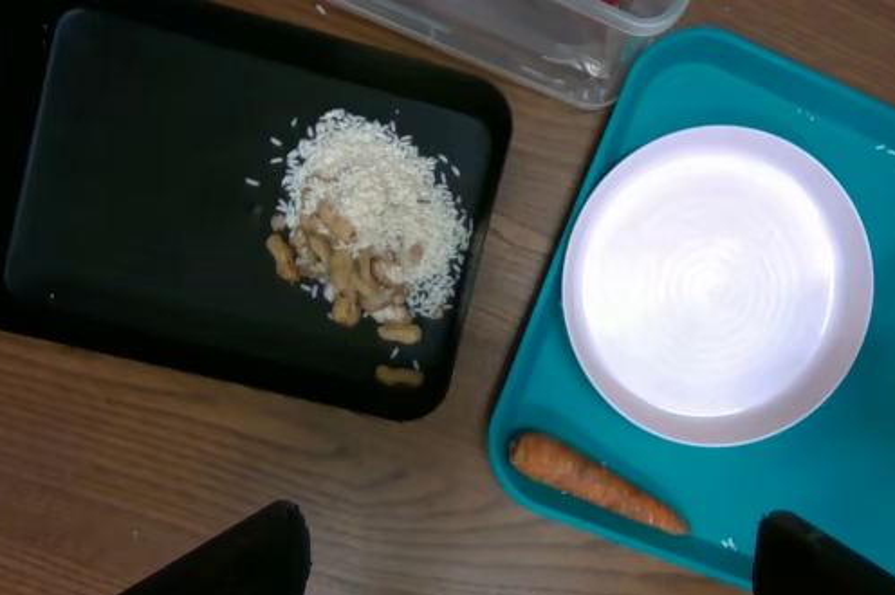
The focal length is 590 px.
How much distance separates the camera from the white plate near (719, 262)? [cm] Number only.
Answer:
35.8
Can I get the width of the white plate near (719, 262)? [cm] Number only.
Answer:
18.5
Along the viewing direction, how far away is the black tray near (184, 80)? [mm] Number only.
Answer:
330
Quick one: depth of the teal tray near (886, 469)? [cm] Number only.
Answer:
38.0
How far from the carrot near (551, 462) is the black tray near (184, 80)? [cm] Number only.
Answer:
30.1
